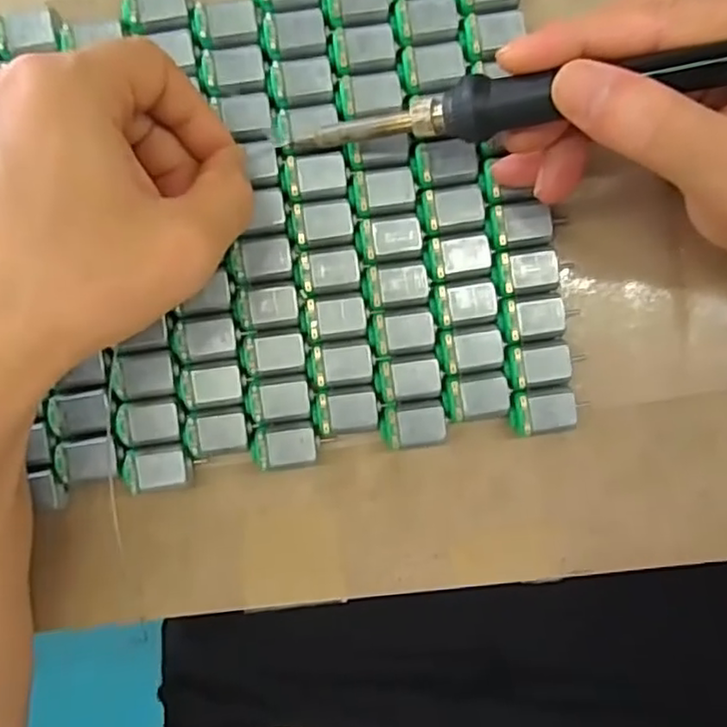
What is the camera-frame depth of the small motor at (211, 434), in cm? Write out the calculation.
Opposite edges: (182, 435), (247, 436)
True span parallel to the image plane: about 2.8 cm
Span in pixels = sqrt((247 - 182)^2 + (436 - 435)^2) = 65 px
Focal length: about 680 px
Distance from the camera = focal length * true span / span in pixels = 680 * 2.8 / 65 = 29.3 cm
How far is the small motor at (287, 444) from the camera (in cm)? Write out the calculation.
Opposite edges: (251, 451), (316, 443)
True span parallel to the image plane: about 2.8 cm
Span in pixels = sqrt((316 - 251)^2 + (451 - 443)^2) = 65 px
Distance from the camera = focal length * true span / span in pixels = 680 * 2.8 / 65 = 29.3 cm
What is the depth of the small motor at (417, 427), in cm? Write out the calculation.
Opposite edges: (380, 431), (446, 421)
True span parallel to the image plane: about 2.8 cm
Span in pixels = sqrt((446 - 380)^2 + (431 - 421)^2) = 67 px
Distance from the camera = focal length * true span / span in pixels = 680 * 2.8 / 67 = 28.4 cm
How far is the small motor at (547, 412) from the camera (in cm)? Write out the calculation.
Opposite edges: (508, 415), (577, 409)
True span parallel to the image plane: about 2.9 cm
Span in pixels = sqrt((577 - 508)^2 + (415 - 409)^2) = 69 px
Distance from the camera = focal length * true span / span in pixels = 680 * 2.9 / 69 = 28.6 cm
